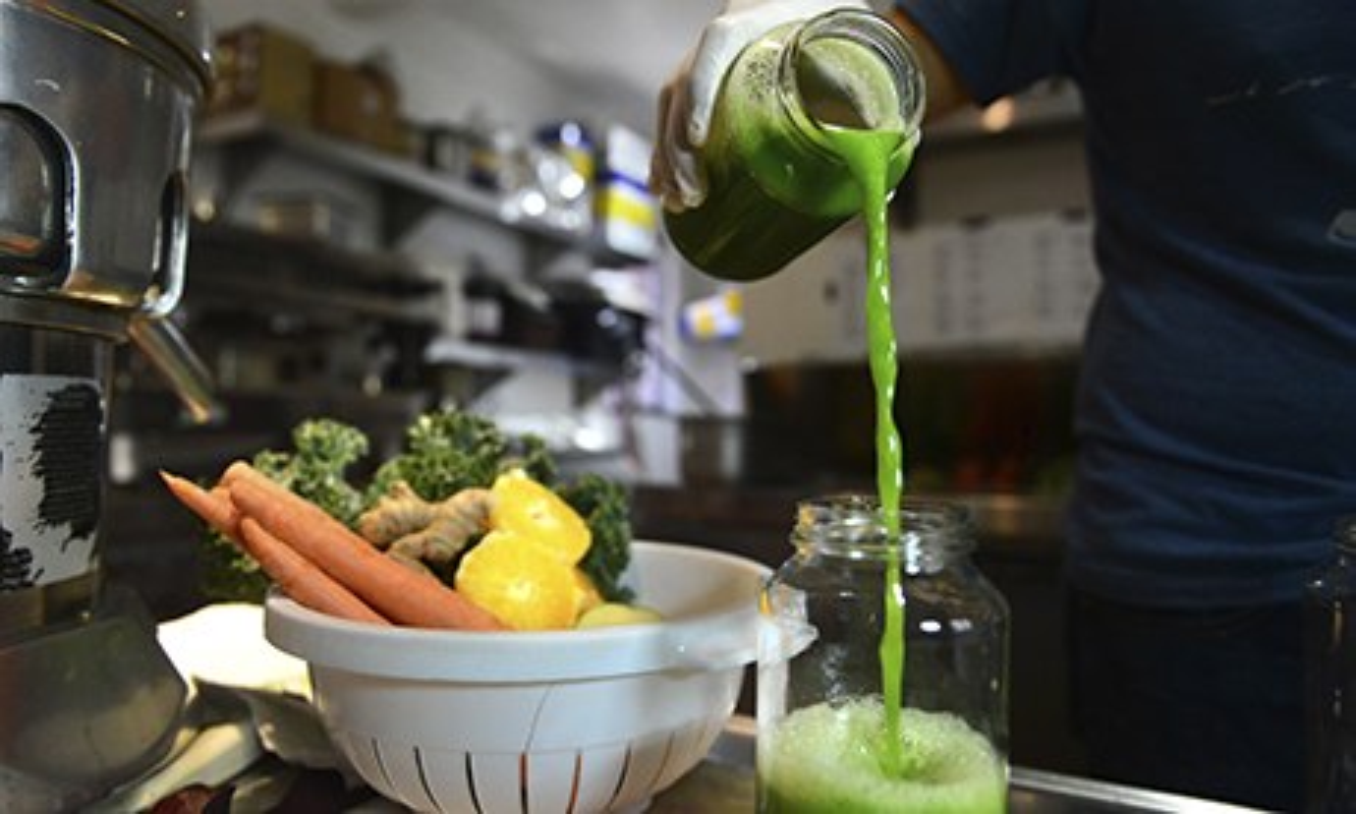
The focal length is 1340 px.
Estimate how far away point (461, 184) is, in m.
3.616
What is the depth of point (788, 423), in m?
2.945
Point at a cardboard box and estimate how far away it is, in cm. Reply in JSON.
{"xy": [263, 75], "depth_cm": 273.6}
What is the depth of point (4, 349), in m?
0.644
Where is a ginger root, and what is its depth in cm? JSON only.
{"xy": [425, 526], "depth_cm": 70.2}
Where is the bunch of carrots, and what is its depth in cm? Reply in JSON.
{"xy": [322, 555], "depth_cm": 65.6}
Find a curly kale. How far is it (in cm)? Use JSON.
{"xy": [434, 479], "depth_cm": 77.3}
